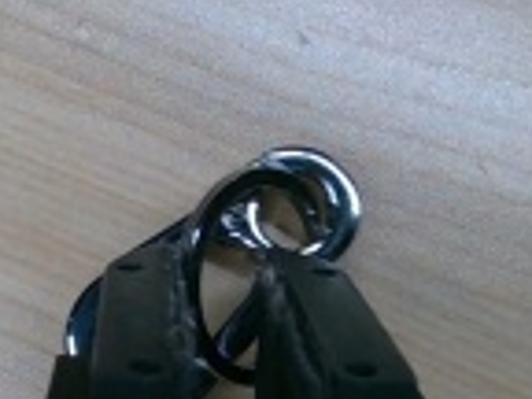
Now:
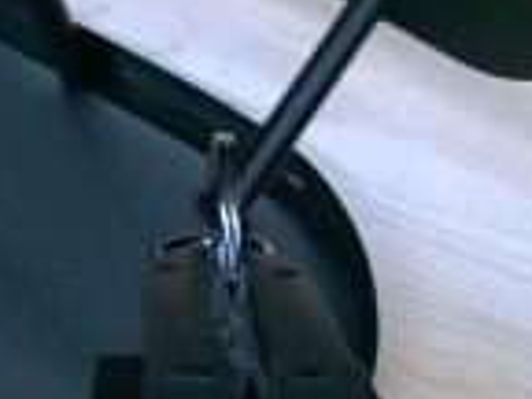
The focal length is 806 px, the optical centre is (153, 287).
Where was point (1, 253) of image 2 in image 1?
out of view
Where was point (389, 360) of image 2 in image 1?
out of view
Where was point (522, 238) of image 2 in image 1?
out of view
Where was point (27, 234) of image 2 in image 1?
out of view
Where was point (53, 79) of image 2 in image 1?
out of view
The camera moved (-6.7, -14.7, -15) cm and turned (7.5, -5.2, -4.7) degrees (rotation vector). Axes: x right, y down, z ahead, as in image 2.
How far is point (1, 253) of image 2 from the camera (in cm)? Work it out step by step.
In image 1: out of view, so can't triangulate
Depth by eye ≈ 30.0 cm
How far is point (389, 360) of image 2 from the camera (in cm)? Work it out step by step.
In image 1: out of view, so can't triangulate
Depth by eye ≈ 28.6 cm
